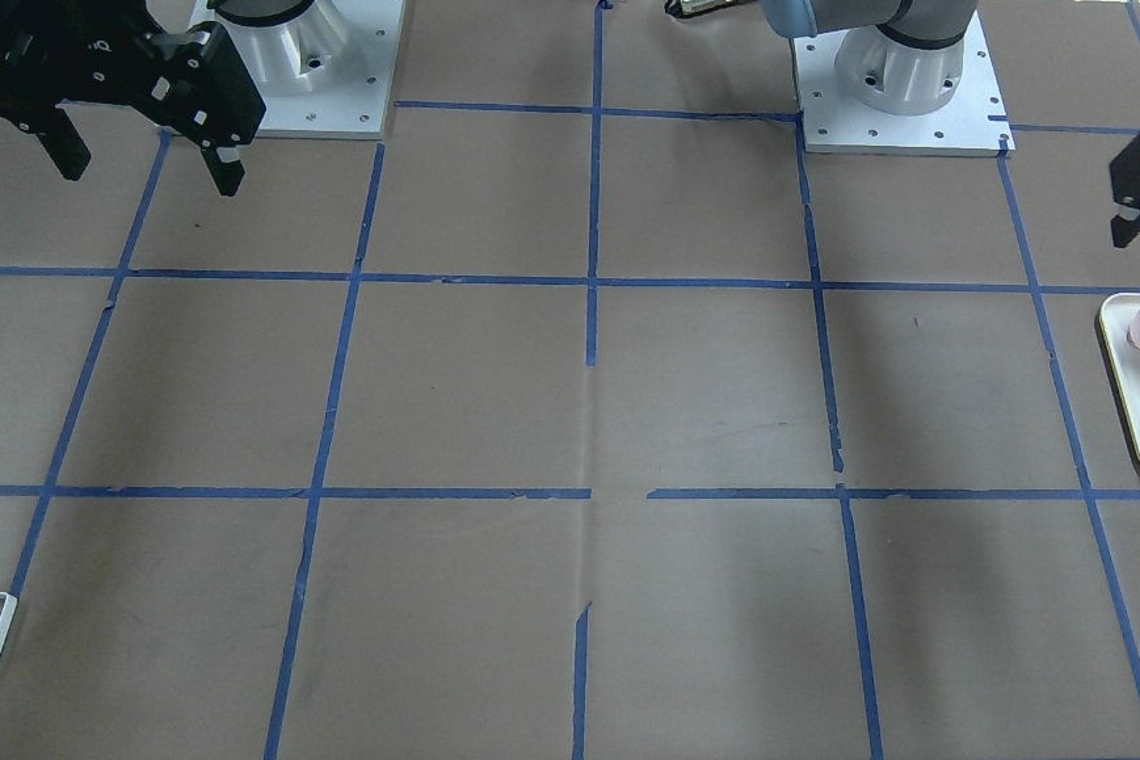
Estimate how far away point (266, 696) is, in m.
0.749
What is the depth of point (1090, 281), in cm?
99.5
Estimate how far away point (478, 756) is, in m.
0.737
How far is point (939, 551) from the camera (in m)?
0.838
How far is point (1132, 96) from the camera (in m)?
1.150
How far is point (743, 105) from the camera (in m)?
1.100
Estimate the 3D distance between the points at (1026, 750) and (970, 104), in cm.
72.1
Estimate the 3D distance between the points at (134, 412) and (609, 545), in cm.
47.2
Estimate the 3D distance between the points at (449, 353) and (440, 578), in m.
0.228
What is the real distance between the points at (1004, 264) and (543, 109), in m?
0.557
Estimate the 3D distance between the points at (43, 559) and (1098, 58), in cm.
128.8
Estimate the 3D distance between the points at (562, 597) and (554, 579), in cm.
1.8
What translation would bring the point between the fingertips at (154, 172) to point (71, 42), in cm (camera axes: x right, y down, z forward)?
2.5, -3.7, -11.3
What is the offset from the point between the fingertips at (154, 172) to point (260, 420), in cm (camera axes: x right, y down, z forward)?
-8.6, 16.8, 33.6
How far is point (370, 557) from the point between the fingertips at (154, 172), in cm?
39.9
